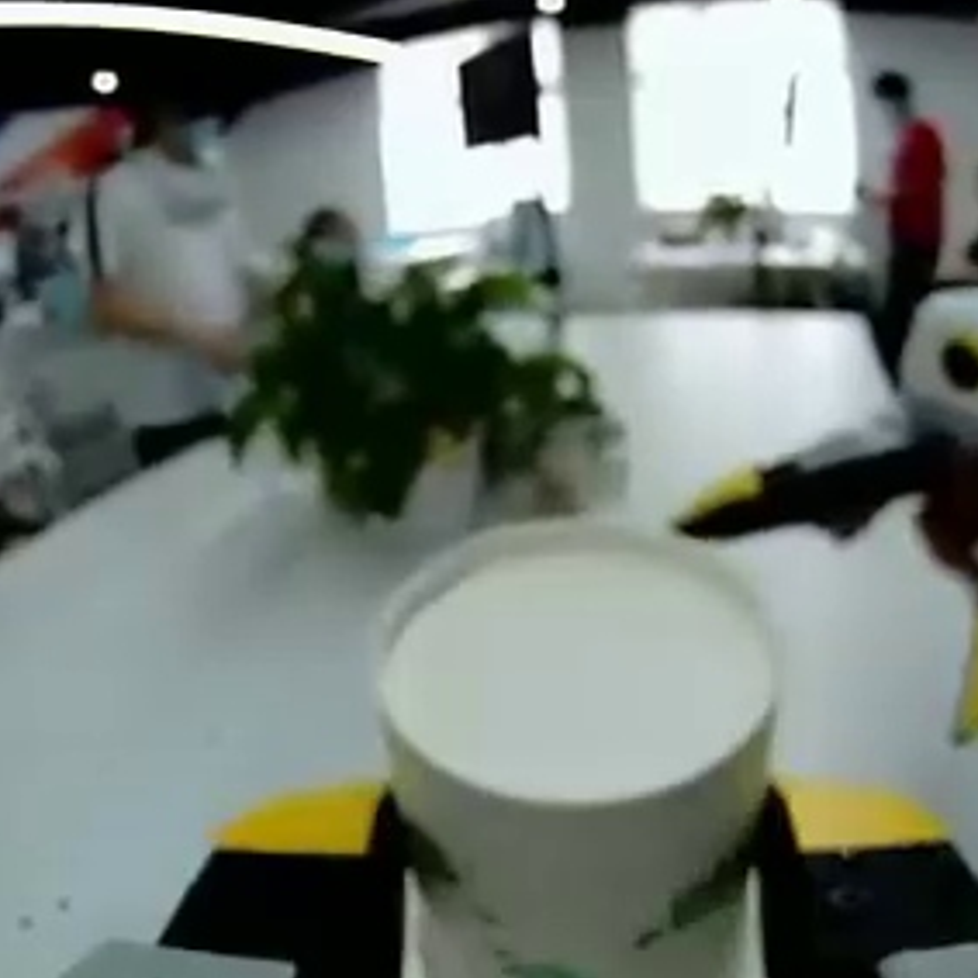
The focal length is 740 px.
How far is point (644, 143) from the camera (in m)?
4.985
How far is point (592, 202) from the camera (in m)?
5.280
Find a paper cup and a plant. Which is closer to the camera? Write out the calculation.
Paper cup: pixel (575, 668), depth: about 9.0 cm
Plant: pixel (368, 381), depth: about 65.9 cm
Comparison: 9.0 < 65.9
Closer to the camera: paper cup
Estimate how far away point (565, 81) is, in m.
5.006
